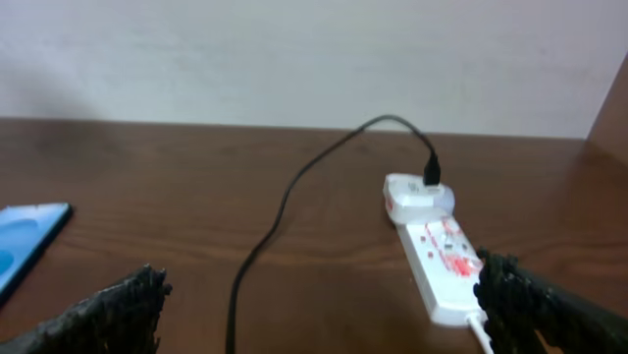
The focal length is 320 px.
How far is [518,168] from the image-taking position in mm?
517

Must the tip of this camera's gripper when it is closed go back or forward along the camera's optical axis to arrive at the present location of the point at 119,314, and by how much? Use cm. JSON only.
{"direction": "back", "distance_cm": 2.0}

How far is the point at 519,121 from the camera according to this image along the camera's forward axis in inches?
24.30

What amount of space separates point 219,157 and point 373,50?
1.049ft

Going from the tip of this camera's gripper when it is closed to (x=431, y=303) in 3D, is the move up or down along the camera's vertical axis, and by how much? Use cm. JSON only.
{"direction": "down", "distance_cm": 7.6}

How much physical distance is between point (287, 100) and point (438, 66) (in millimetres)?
278

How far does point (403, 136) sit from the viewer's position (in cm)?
60.9

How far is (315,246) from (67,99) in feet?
1.862

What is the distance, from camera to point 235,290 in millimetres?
292

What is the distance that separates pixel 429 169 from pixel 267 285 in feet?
0.673

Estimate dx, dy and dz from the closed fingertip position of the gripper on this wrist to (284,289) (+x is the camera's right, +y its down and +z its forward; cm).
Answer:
(-2.5, 7.1, 20.1)

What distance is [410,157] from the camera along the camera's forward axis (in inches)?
21.01

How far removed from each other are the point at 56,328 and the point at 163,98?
1.964ft

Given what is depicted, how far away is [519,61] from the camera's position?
561 mm

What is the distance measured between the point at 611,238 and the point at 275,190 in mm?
416

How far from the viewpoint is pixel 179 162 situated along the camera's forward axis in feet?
1.616

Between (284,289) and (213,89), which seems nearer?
(284,289)

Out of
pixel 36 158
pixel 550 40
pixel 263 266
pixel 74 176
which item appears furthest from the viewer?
pixel 550 40

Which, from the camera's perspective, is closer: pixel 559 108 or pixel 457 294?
pixel 457 294

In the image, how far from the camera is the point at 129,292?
80mm

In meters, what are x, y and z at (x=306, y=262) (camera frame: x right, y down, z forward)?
(-0.005, 0.089, 0.327)

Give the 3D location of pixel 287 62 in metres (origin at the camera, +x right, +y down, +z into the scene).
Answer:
(-0.041, -0.199, 0.561)

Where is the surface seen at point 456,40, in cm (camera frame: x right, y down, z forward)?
(25.1, -23.1, 54.4)

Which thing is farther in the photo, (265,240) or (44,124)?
(44,124)

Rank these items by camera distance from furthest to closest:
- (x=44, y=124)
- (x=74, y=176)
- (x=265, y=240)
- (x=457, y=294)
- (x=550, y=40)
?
1. (x=44, y=124)
2. (x=550, y=40)
3. (x=74, y=176)
4. (x=265, y=240)
5. (x=457, y=294)

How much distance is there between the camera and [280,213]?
391 mm

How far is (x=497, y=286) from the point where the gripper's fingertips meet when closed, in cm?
5.2
